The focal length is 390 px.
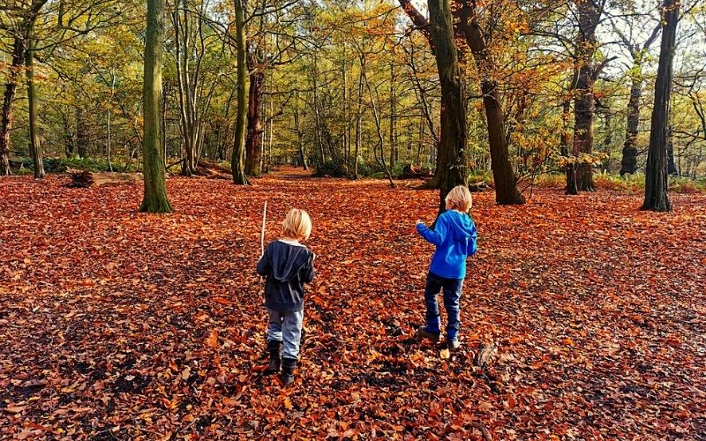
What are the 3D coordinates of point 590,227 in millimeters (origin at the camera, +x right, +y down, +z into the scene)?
(5250, 166, 8648)

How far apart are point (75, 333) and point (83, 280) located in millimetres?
1647

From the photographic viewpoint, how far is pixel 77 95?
2133cm

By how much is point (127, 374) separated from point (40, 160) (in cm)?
1698

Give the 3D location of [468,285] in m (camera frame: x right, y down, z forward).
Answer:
(1.70, 0.96, 5.77)

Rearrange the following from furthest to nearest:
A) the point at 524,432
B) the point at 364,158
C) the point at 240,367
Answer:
1. the point at 364,158
2. the point at 240,367
3. the point at 524,432

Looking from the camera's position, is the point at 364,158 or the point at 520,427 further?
the point at 364,158

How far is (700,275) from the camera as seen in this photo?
238 inches

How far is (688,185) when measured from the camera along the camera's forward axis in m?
17.0

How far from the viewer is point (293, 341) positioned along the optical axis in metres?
3.55

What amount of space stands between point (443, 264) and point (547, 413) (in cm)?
151

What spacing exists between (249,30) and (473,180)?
12.9m

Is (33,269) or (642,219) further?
(642,219)

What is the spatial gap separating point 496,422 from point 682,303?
393 cm

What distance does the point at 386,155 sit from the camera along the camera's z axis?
124ft

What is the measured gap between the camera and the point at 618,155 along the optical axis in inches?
1340

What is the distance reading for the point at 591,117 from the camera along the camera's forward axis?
13.7 m

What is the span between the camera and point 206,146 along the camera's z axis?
163 ft

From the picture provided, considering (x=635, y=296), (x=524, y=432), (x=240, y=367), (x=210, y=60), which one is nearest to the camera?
(x=524, y=432)

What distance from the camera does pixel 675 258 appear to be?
6723 mm

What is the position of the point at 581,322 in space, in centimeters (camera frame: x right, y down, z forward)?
(276, 123, 474)

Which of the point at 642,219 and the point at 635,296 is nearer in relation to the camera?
the point at 635,296

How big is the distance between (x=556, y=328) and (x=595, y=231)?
480 cm
